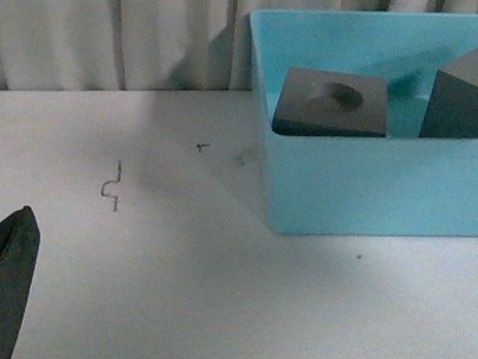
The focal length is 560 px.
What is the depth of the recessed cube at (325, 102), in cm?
47.2
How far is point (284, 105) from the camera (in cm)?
46.4
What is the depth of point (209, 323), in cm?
38.4
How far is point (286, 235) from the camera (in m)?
0.455
